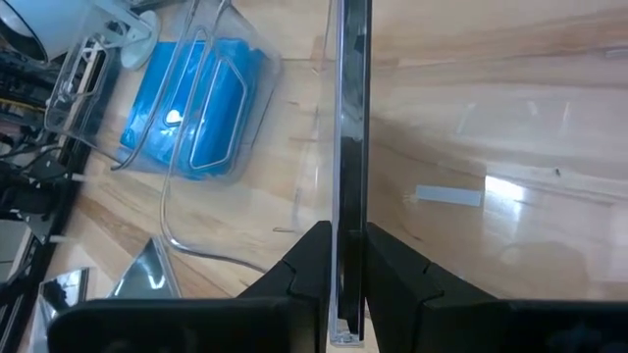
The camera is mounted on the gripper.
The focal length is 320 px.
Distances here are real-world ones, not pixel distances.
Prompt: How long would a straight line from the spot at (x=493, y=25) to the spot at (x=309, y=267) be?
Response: Roughly 0.221 metres

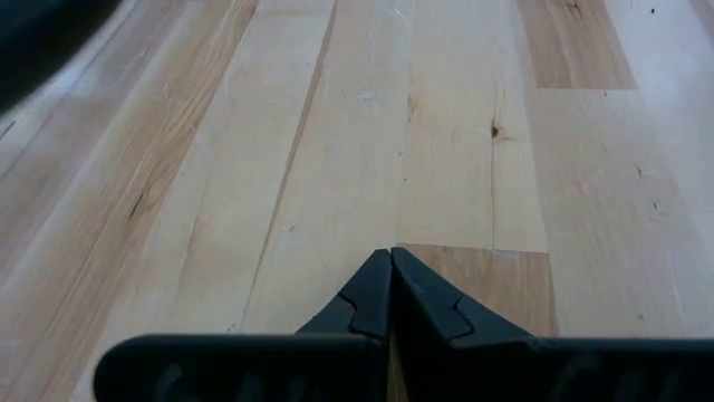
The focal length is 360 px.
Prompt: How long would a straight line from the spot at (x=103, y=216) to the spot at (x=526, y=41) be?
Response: Roughly 0.178 metres

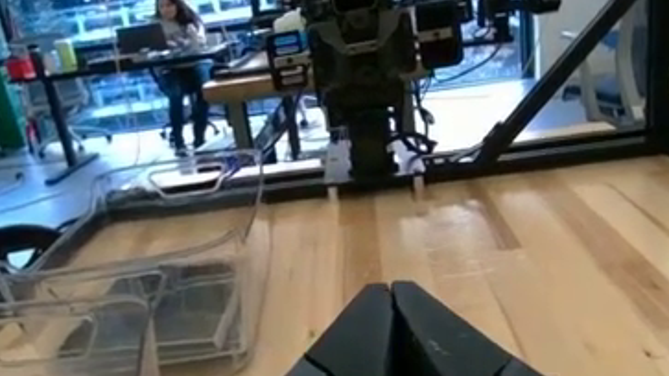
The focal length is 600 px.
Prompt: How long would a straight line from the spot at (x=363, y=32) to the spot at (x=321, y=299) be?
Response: Roughly 0.256 metres

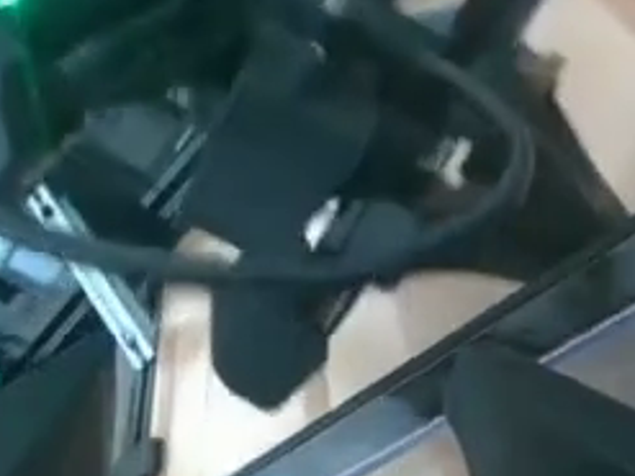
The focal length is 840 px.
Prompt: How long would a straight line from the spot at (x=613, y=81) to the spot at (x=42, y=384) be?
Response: Roughly 0.272 metres

